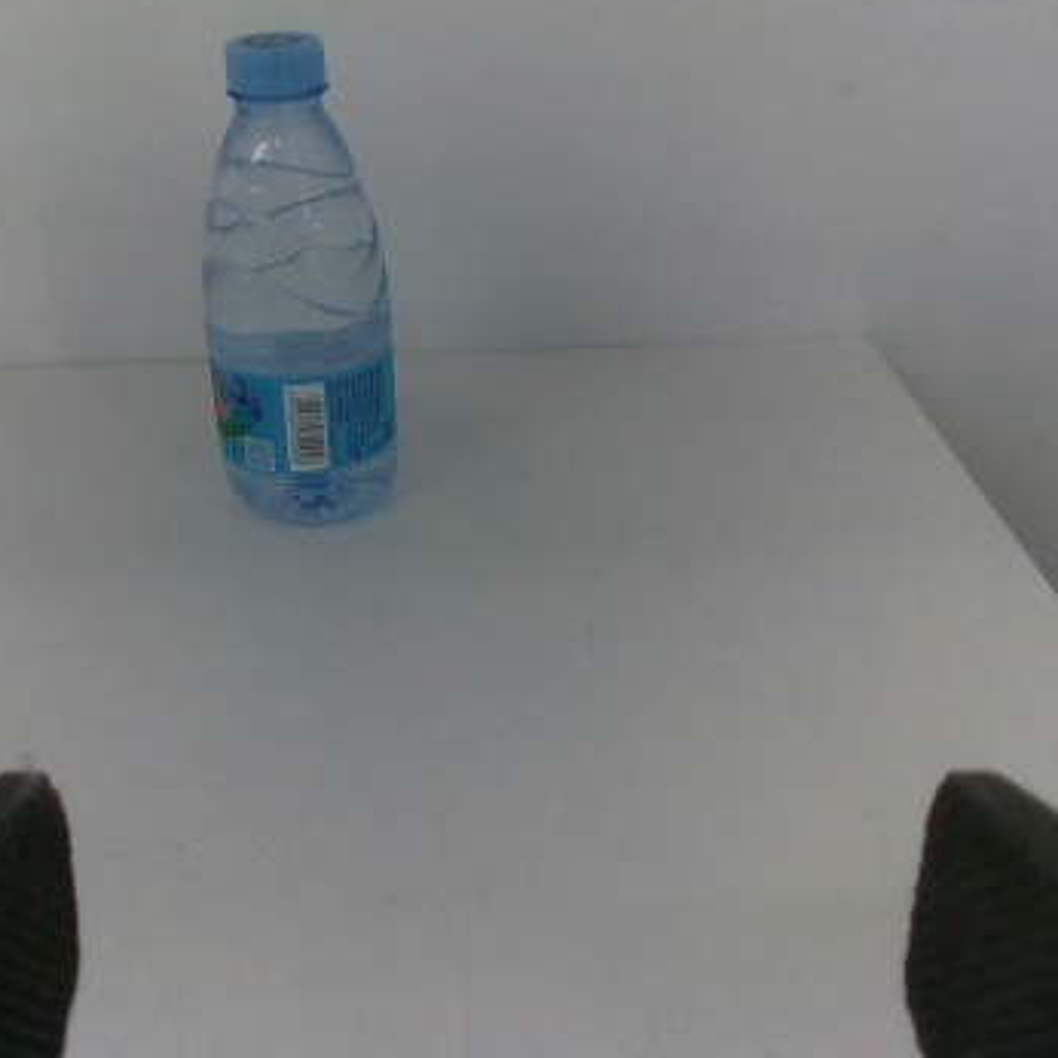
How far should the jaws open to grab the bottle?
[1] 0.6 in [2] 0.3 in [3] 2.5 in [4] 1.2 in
3

